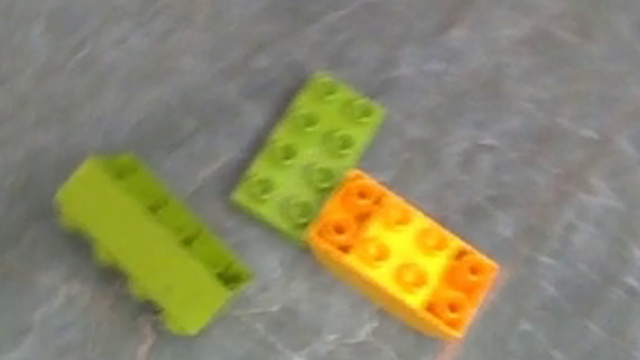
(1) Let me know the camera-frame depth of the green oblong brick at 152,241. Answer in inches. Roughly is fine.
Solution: 11 inches
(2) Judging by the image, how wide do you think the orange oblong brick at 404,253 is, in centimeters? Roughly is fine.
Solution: 3 centimeters
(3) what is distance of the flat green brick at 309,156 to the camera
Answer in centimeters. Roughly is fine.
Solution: 33 centimeters
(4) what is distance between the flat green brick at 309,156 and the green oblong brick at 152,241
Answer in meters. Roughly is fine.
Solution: 0.07 meters
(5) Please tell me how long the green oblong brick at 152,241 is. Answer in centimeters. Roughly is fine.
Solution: 6 centimeters
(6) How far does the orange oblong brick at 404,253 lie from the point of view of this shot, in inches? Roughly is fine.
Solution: 12 inches
